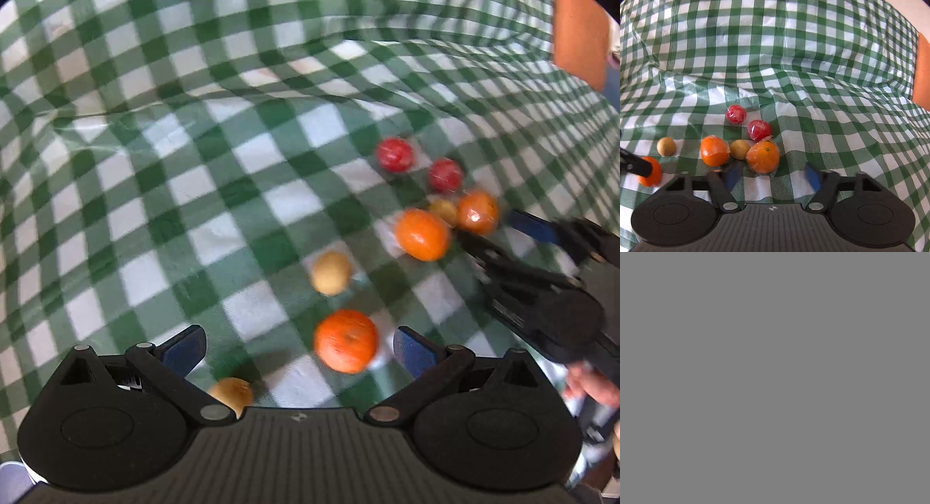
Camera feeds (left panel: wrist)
> how about the tan fruit at pixel column 232, row 393, is it farther than 8 centimetres from the camera
[A] No [B] Yes
B
> Can you estimate how far the tan fruit at pixel column 232, row 393 is from the bare orange at pixel column 346, row 340?
[A] 3 centimetres [B] 7 centimetres
B
> Distance from camera to the bare orange at pixel column 346, row 340: does it exceed 9.6 centimetres?
[A] No [B] Yes
B
> Depth check: is the surface at column 205, row 284 in front of the surface at column 472, row 175 from the camera's point of view?
[A] No [B] Yes
B
> Hey, which is nearer the camera, the surface at column 235, row 280 or the surface at column 356, row 372?
[A] the surface at column 235, row 280 [B] the surface at column 356, row 372
B
> The surface at column 235, row 280 is how far from the surface at column 477, row 332?
[A] 18 centimetres [B] 10 centimetres
A
> The surface at column 258, row 112 is how far from the camera?
[A] 9 centimetres [B] 5 centimetres [C] 14 centimetres [D] 22 centimetres
D
